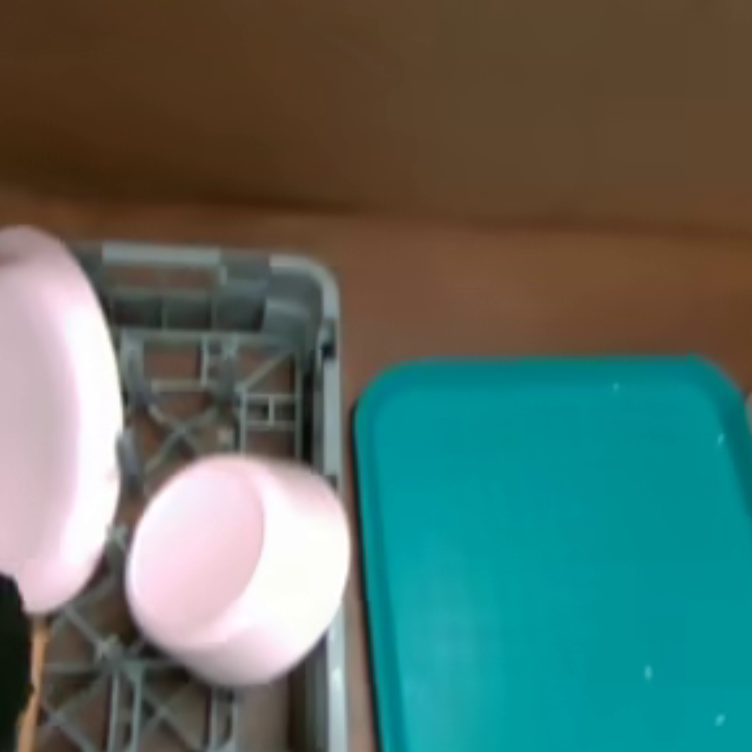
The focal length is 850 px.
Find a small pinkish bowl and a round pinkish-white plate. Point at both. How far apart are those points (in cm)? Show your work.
Small pinkish bowl: at (236, 578), depth ≈ 40.1 cm
Round pinkish-white plate: at (9, 385), depth ≈ 42.5 cm
Difference in the image plane ≈ 15.0 cm
Depth difference = 42.5 - 40.1 = 2.4 cm
Straight-line distance = sqrt(difference in the image plane^2 + depth difference^2) = sqrt(15.0^2 + 2.4^2) = 15.2 cm
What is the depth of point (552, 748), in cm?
51.2
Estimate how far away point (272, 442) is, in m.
0.550
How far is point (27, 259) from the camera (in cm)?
43.2
